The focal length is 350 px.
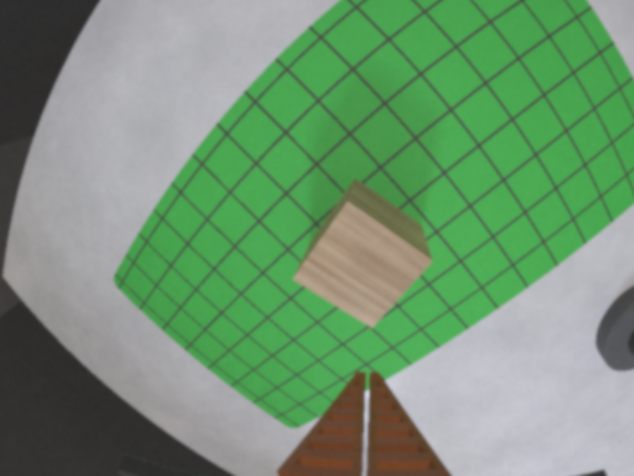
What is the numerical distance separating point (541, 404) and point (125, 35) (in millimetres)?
480

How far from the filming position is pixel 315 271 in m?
0.19

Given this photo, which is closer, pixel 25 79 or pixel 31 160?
pixel 31 160

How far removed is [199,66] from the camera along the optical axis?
20.5cm

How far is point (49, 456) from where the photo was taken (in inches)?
12.84

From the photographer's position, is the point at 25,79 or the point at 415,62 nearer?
the point at 415,62

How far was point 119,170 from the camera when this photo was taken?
9.55 inches

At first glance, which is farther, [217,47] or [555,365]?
[555,365]

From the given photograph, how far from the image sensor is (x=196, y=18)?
19.2 cm

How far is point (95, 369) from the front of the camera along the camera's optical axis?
349mm

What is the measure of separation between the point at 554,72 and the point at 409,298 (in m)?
0.19

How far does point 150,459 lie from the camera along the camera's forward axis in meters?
0.44

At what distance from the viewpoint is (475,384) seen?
0.868 feet

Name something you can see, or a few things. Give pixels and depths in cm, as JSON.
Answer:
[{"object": "cube", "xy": [365, 255], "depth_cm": 17.7}]

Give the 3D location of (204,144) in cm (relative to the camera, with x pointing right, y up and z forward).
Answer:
(-7.7, 6.4, 22.4)

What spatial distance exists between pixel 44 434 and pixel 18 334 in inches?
6.43

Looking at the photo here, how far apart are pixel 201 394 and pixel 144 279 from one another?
0.449ft

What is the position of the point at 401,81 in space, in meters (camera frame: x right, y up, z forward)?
(0.047, 0.094, 0.189)
